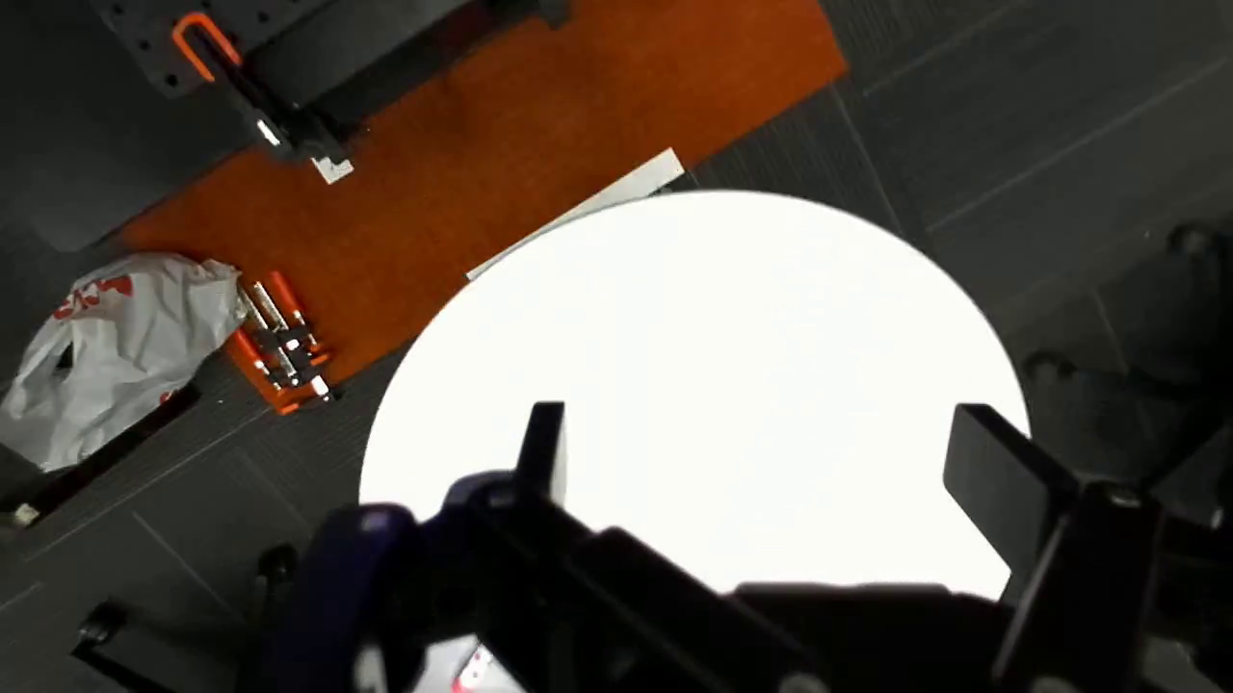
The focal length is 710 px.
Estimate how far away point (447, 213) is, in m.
1.361
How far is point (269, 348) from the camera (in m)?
1.302
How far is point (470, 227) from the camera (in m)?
1.391
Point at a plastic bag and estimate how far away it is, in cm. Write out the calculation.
Pixel: (147, 314)
Edge pixels: (61, 305), (165, 398)
Apparent span = √((165 − 61)² + (398 − 305)²) = 140 px
True span ≈ 22.0 cm
Depth = focal length × true span ÷ apparent span = 710 × 22.0 ÷ 140 = 111.6 cm
